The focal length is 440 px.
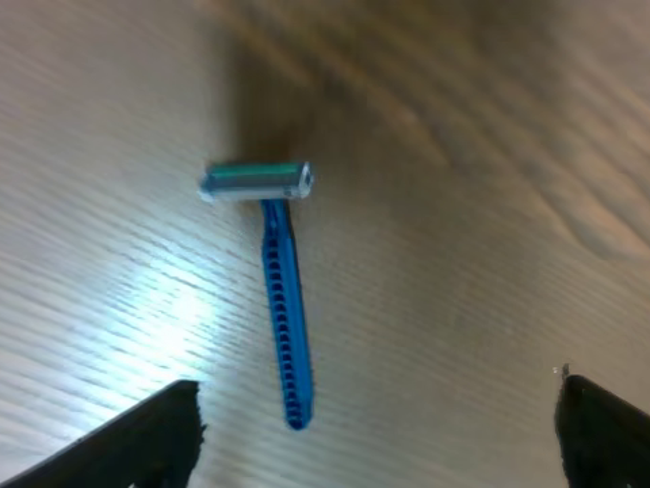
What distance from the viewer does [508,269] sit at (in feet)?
0.65

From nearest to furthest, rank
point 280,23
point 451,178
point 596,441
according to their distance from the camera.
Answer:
point 596,441 < point 280,23 < point 451,178

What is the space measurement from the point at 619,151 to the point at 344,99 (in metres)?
0.13

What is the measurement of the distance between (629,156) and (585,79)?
0.04 meters

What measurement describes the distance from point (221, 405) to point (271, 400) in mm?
21

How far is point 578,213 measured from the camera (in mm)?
194

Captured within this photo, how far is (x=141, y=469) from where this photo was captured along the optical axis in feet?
0.25

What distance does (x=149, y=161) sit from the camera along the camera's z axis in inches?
6.59

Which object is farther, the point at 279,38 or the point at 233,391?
the point at 233,391

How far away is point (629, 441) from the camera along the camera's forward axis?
64mm

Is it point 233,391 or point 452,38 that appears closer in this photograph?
point 452,38

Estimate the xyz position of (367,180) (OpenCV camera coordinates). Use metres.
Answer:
(0.018, -0.026, 0.179)

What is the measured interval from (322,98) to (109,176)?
0.274 feet

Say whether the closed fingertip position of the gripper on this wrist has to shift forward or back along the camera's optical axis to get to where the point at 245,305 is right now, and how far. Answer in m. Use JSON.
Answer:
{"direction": "forward", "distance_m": 0.089}

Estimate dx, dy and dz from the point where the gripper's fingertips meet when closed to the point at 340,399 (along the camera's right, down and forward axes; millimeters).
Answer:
(-1, 37, 107)

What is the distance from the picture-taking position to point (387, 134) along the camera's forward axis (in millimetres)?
175

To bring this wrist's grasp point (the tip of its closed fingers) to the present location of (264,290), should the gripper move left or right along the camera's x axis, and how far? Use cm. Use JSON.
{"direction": "left", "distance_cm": 3.3}

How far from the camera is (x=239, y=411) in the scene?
0.20 metres

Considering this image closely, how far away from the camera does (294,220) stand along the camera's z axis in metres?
0.18

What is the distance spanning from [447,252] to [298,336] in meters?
0.07

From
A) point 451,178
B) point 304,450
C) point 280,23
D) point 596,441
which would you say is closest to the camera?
point 596,441

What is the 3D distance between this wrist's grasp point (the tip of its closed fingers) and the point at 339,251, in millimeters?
96

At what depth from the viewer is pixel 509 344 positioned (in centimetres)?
20.7

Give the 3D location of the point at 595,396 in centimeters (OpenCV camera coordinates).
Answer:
(5.0, 2.8, 7.6)

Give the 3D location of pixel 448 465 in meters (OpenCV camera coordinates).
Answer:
(0.064, 0.115, 0.221)

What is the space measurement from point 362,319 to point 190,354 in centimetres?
7.3

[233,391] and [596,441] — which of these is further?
[233,391]
